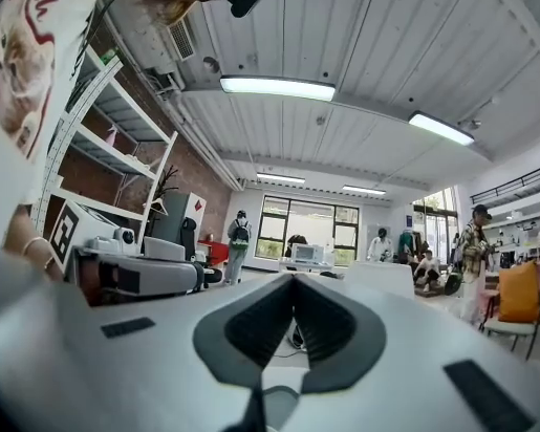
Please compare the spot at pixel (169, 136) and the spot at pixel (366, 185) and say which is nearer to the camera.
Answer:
The spot at pixel (169, 136).
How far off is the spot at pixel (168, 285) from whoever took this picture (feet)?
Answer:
Approx. 0.4 feet.
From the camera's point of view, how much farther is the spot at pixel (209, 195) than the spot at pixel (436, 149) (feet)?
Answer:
Approx. 7.5 feet.
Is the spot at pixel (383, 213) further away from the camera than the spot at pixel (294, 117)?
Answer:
Yes.
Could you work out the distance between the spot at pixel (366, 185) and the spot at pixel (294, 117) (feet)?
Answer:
Approx. 9.6 feet.
